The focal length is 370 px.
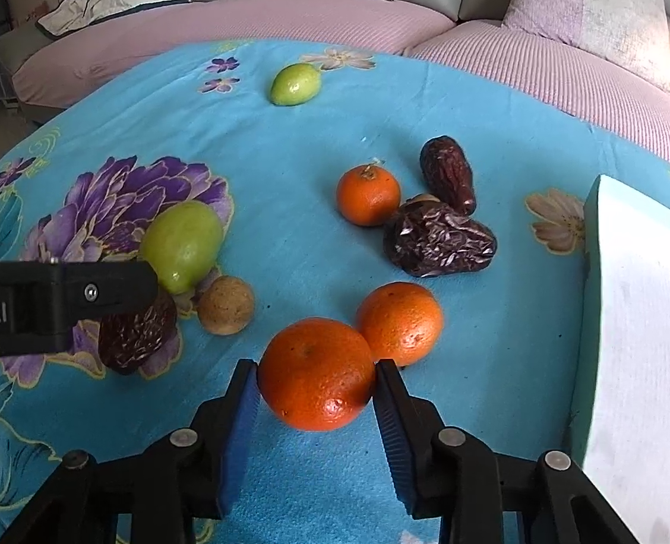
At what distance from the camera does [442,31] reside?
2.218ft

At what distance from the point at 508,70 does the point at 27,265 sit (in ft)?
1.703

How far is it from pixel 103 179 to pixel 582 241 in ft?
1.125

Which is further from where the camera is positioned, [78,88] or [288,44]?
[78,88]

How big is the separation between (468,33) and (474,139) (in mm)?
435

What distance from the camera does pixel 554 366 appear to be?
0.144 metres

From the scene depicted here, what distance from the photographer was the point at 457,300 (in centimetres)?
16.8

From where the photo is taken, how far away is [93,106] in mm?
323

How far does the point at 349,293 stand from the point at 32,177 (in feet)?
0.991

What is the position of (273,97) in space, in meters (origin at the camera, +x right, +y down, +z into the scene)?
(-0.053, -0.156, 0.295)

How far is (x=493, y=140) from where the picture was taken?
0.263m

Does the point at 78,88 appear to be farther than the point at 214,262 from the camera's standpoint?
Yes

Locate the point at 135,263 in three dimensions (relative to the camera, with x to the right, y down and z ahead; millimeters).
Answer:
(-73, -3, 119)

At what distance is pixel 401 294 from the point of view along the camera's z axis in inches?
5.61

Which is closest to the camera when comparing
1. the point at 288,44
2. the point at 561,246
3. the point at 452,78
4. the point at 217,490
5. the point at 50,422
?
the point at 217,490

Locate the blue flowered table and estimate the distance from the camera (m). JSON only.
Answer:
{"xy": [303, 129], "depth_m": 0.268}

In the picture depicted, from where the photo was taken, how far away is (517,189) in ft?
0.740

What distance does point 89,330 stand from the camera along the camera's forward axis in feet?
0.508
